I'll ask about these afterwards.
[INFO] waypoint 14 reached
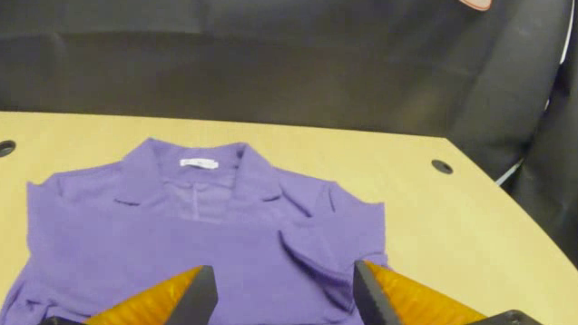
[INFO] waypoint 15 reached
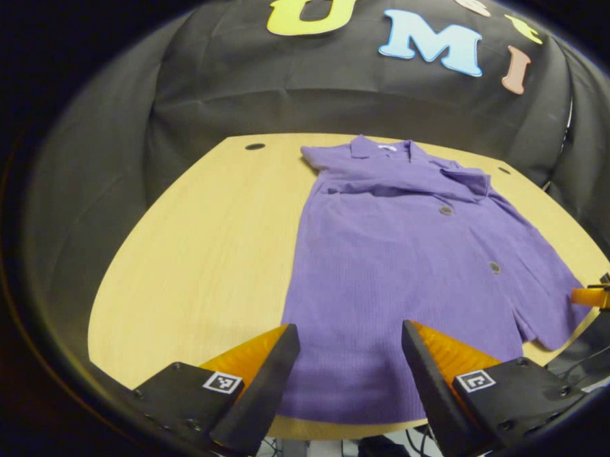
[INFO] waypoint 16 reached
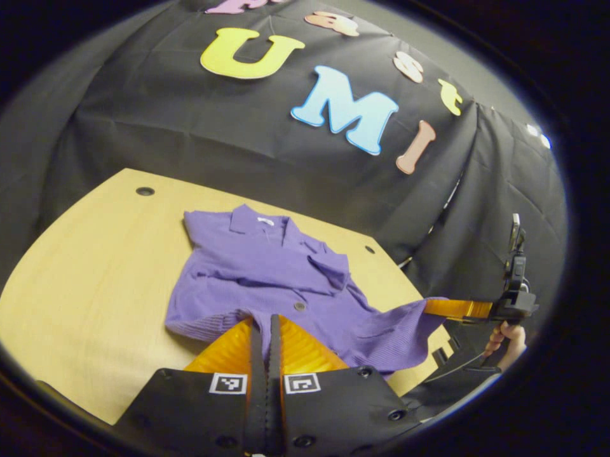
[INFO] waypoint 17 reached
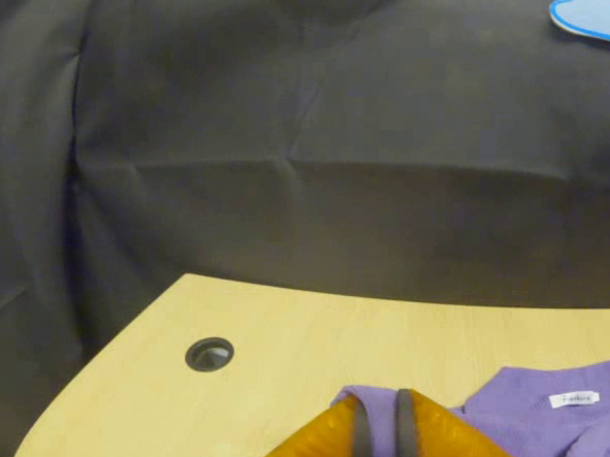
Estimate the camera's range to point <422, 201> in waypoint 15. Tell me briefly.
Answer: About 34.1cm from the camera.
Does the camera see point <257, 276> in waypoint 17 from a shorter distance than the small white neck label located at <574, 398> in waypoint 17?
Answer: no
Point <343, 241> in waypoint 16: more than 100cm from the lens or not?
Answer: no
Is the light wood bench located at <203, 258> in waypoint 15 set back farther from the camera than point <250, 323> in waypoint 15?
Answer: yes
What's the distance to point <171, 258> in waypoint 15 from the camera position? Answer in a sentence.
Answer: The camera is 27.2cm from point <171, 258> in waypoint 15.
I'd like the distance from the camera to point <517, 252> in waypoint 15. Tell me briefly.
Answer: Around 22.9cm.
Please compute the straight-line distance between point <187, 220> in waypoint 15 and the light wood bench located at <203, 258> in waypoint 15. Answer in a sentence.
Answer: It comes to 11.0cm.
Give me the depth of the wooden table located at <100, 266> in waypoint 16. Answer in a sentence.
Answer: It's about 20.8cm away.
